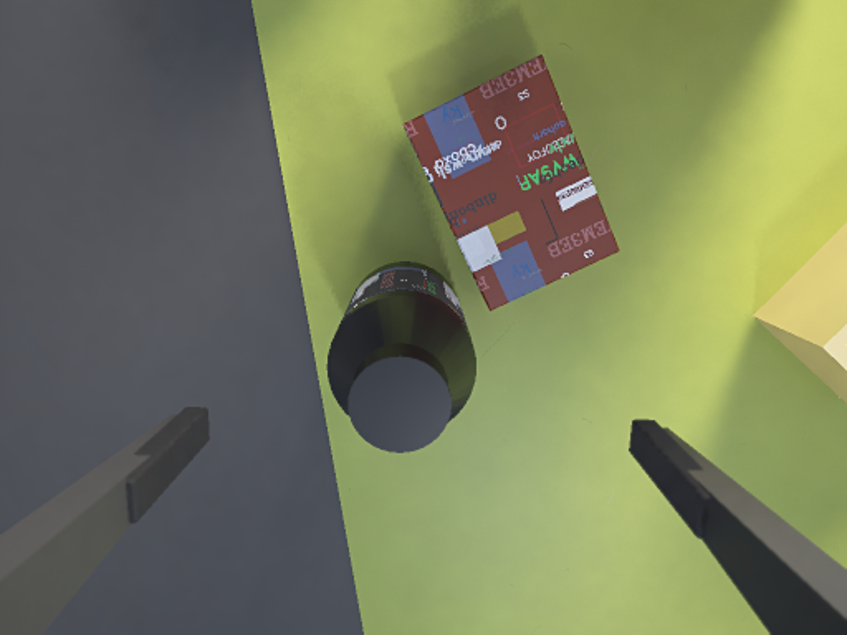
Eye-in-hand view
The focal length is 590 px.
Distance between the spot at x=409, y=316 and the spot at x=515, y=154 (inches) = 3.3
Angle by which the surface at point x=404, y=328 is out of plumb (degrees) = 32
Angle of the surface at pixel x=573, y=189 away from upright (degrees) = 90
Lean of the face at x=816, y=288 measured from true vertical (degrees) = 0
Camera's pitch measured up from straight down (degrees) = 15
